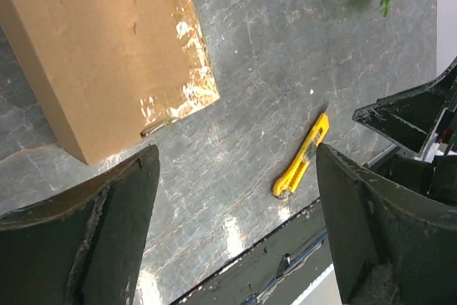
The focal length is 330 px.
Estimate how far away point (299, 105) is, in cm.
40.7
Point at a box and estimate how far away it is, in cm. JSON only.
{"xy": [101, 27], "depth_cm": 18.3}
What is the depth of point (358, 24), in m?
0.484
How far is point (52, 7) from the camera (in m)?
0.166
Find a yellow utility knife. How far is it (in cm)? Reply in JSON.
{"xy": [285, 186], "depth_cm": 38.7}
